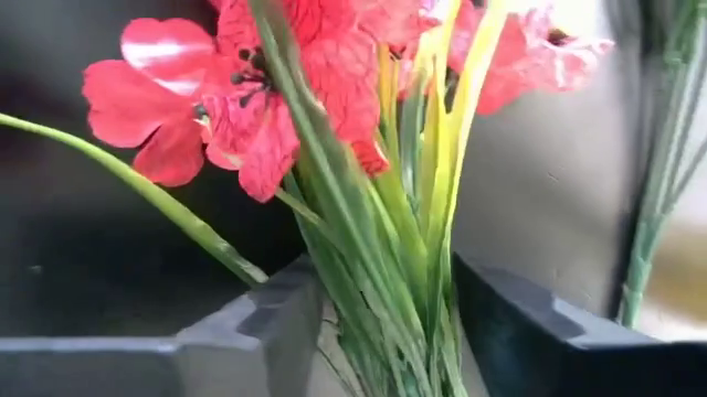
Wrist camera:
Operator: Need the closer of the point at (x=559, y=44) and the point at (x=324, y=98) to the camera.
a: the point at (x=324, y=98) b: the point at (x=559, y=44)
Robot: a: the point at (x=324, y=98)
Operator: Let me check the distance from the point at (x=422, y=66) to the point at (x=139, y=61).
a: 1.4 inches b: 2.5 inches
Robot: b: 2.5 inches
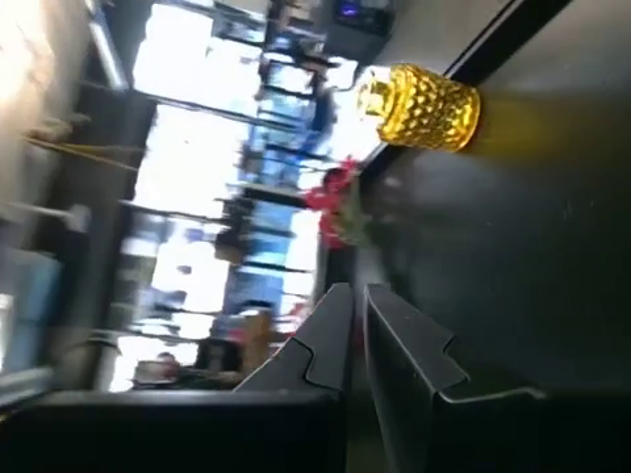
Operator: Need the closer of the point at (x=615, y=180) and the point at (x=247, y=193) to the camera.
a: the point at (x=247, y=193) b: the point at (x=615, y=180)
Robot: b: the point at (x=615, y=180)
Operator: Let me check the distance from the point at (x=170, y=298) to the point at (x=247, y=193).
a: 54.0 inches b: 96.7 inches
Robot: a: 54.0 inches
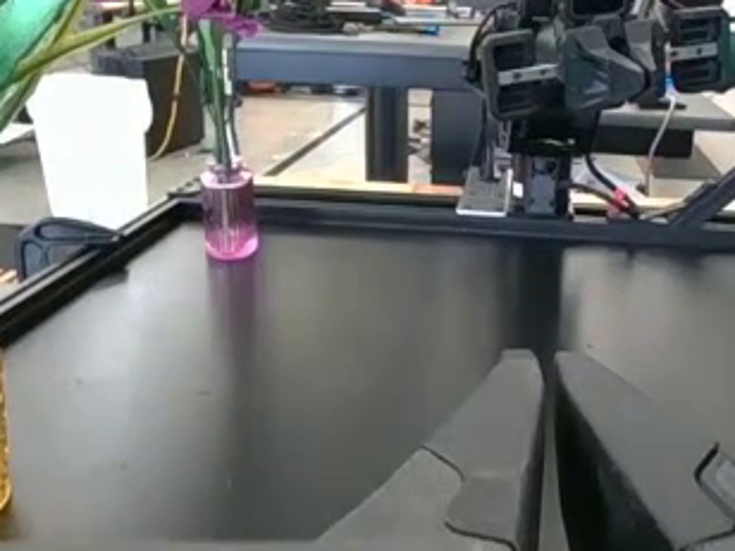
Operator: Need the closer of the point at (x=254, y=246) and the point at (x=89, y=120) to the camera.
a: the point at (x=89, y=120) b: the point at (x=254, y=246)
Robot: b: the point at (x=254, y=246)
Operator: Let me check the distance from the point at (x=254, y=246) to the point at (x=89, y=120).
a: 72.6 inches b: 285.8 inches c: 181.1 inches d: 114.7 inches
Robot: d: 114.7 inches
